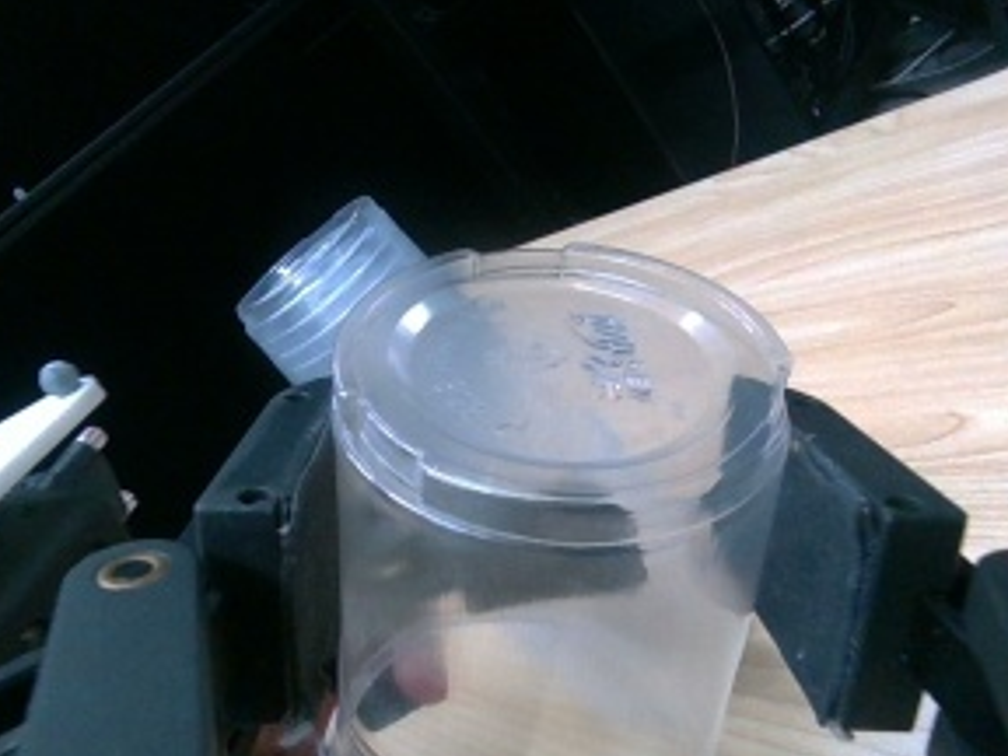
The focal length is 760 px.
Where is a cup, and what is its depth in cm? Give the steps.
Location: (561, 428)
Edge pixels: (342, 529), (765, 544)
Apparent size = √((765 - 342)² + (544 - 529)²) = 423 px
Actual size ≈ 4.9 cm
Depth = focal length · actual size / apparent size = 760 · 4.9 / 423 = 8.8 cm
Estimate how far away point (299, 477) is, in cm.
7.9
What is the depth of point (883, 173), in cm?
40.1
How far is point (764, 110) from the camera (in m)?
1.515
